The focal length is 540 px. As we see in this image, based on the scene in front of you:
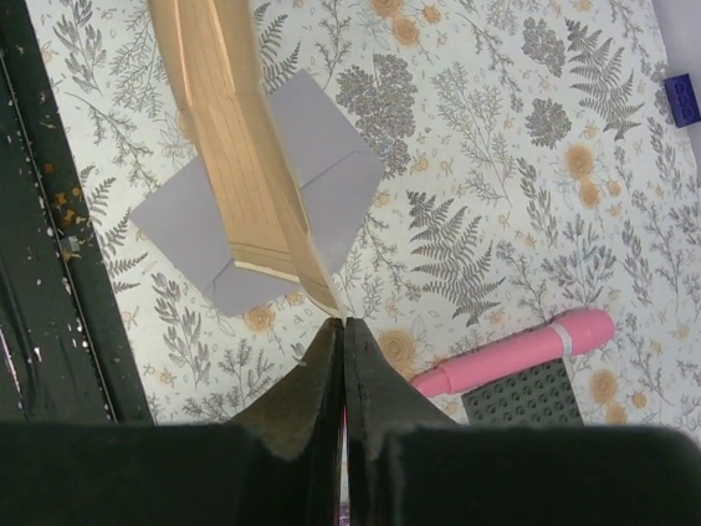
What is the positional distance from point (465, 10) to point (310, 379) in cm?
59.2

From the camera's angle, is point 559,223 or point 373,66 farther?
point 559,223

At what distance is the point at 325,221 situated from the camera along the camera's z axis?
20.75 inches

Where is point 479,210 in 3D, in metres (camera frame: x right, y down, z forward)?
(0.139, -0.057, 0.582)

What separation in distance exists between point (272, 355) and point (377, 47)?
1.080ft

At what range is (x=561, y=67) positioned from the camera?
626mm

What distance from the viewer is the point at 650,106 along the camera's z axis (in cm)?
66.5

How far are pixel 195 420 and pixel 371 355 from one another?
1.368 feet

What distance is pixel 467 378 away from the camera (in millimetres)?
535

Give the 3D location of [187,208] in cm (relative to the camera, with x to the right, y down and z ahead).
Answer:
(-14.9, -5.0, 48.8)

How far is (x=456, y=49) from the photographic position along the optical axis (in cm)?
58.4

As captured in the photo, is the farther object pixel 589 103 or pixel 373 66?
pixel 589 103

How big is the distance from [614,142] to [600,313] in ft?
0.704

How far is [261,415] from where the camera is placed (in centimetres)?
8.1

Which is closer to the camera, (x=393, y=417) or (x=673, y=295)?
(x=393, y=417)

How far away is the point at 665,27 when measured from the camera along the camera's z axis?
675 millimetres

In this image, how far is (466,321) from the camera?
570 millimetres
